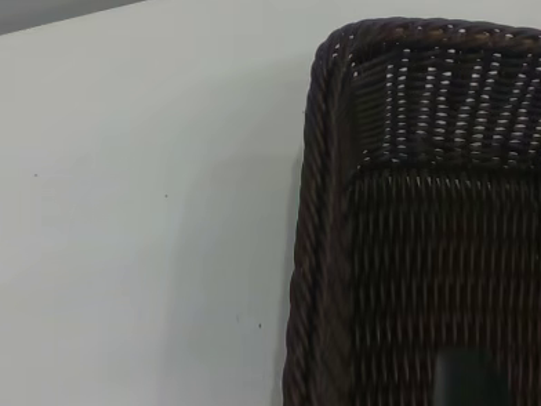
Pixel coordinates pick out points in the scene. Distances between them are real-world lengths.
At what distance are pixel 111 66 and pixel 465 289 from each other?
0.280 m

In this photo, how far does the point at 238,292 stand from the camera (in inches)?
19.42

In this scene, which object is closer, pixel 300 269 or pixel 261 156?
pixel 300 269

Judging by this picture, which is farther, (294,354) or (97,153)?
(97,153)

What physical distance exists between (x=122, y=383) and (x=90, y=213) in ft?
0.364

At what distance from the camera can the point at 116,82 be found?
57.4cm

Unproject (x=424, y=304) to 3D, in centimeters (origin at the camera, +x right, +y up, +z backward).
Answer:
(8.7, -5.8, -47.4)

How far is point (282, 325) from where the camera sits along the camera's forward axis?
48.2 cm

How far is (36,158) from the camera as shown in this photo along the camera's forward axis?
0.542m

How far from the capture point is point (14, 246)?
0.509m

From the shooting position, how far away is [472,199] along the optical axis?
50.9cm

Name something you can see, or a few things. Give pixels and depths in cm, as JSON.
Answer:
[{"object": "black basket", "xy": [458, 282], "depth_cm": 47.9}]

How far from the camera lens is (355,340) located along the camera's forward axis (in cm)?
46.2

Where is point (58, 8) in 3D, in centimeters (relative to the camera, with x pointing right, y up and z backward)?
(-16.5, 15.2, -68.0)

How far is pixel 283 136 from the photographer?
1.802 ft

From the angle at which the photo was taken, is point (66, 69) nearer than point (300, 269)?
No

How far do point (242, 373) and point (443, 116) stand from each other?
19.0 centimetres

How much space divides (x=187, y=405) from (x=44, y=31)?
29.0cm
